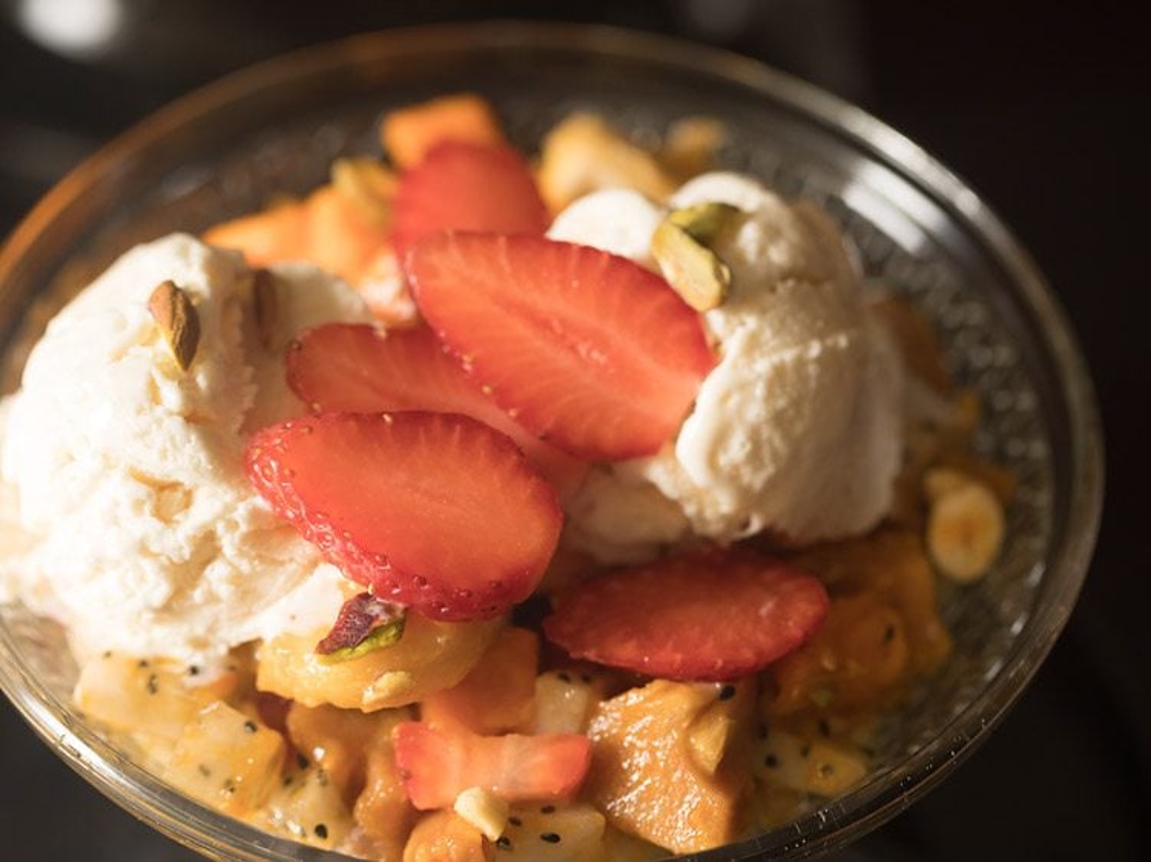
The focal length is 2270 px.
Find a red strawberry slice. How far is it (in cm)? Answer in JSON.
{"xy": [415, 506], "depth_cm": 26.9}
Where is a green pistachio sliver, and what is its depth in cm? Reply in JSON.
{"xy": [175, 321], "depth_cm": 27.3}
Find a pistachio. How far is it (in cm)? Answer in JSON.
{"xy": [694, 253], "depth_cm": 28.4}
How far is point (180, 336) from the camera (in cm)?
27.2
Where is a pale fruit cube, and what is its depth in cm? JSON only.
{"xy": [135, 697], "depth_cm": 28.0}
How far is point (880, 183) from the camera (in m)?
0.349
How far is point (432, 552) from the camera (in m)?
0.267
